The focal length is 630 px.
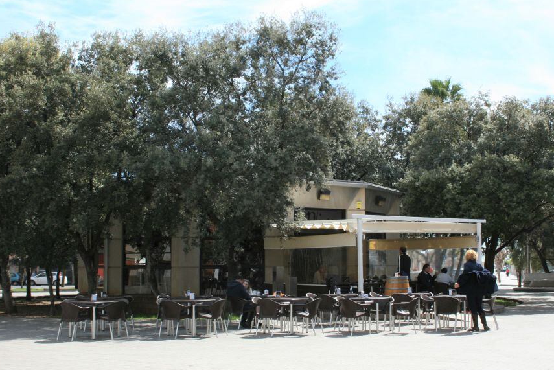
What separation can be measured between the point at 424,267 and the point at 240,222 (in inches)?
218

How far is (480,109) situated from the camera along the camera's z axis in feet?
81.8

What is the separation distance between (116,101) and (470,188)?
40.9 ft

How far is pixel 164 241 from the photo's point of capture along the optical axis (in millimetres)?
22712

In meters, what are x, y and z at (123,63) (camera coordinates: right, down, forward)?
(-4.64, -3.68, 19.37)

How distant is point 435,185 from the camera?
23650 mm

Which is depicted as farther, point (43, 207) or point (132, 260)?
point (132, 260)

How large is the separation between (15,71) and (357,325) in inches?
480

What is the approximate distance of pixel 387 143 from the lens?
37.1 meters

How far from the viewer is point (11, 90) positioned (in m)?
17.6

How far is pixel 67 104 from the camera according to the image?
18367mm

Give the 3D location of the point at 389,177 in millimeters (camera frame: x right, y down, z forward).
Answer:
(6148, -427, 34353)

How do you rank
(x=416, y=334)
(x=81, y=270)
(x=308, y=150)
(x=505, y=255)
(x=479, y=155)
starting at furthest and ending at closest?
(x=505, y=255), (x=81, y=270), (x=479, y=155), (x=308, y=150), (x=416, y=334)

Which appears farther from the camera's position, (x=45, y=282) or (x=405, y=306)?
(x=45, y=282)

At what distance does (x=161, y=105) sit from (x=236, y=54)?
256 centimetres

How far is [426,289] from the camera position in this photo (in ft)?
59.4

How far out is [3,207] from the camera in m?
18.2

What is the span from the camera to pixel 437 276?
62.0 ft

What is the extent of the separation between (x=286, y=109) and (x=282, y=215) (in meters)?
2.99

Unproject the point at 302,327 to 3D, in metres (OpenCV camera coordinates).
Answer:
(0.57, 3.11, 13.67)

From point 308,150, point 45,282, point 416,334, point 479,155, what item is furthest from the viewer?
point 45,282

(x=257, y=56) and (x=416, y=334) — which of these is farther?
(x=257, y=56)

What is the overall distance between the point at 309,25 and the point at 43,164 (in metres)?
8.22
